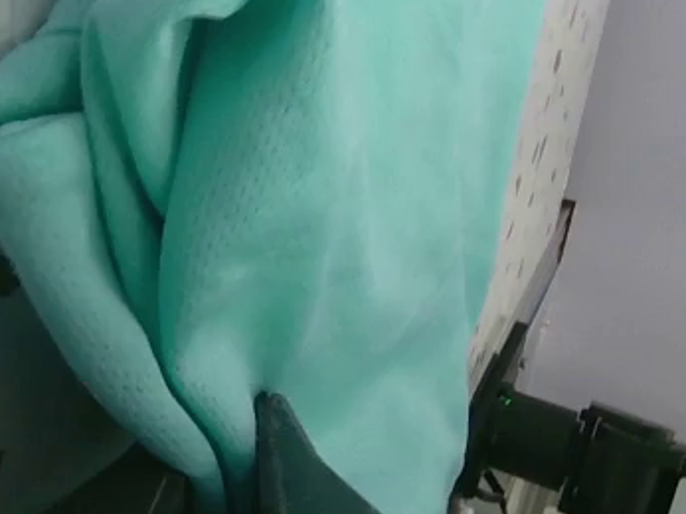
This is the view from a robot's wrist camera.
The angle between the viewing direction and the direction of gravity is 71 deg.
